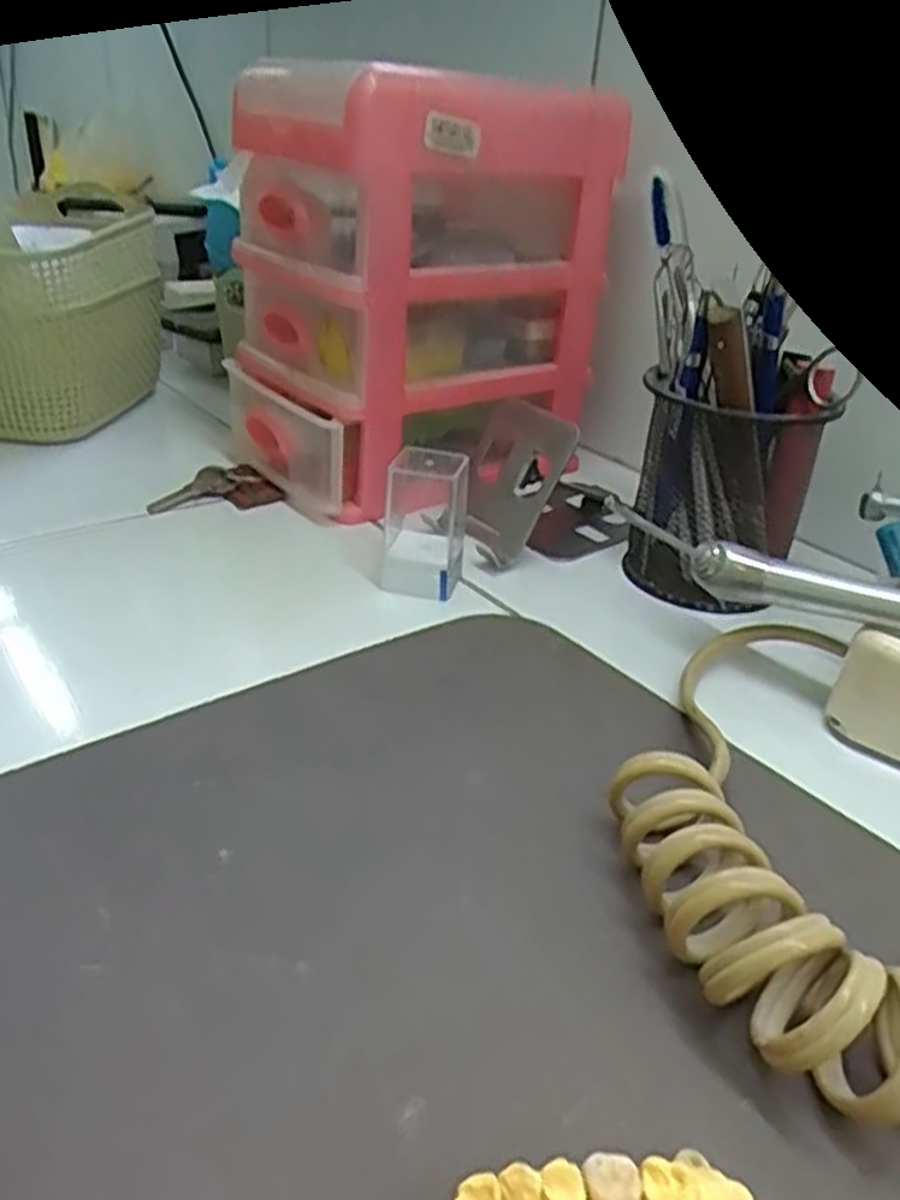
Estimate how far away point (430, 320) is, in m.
0.442
